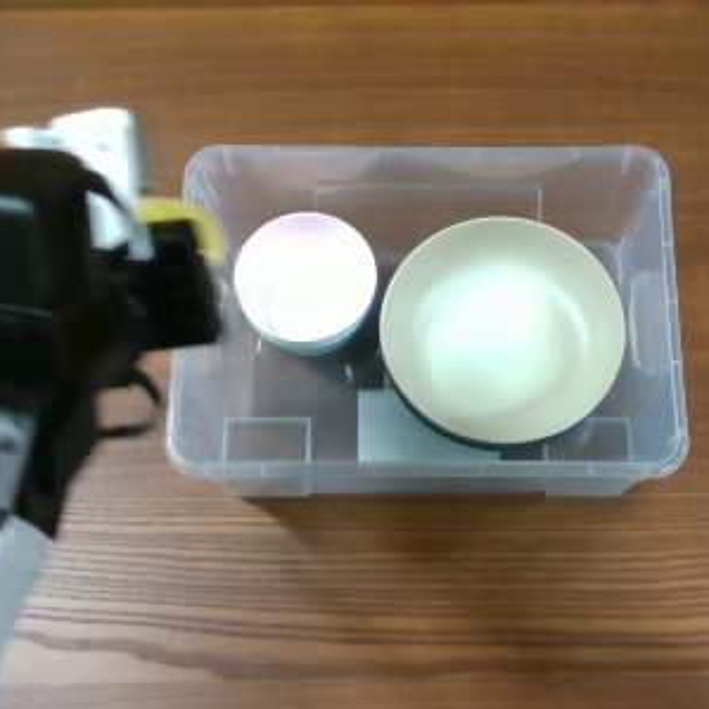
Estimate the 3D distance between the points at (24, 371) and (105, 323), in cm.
5.9
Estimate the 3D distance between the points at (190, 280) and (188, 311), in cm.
1.9
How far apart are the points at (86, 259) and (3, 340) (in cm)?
5.2
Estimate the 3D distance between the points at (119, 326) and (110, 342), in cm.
1.4
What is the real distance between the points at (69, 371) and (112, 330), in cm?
5.6
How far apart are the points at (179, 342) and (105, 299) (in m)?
0.070
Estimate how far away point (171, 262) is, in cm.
58.7
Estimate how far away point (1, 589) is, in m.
0.444
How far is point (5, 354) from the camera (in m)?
0.487
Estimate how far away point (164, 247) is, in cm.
58.4
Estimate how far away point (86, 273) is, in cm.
49.9
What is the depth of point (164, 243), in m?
0.583
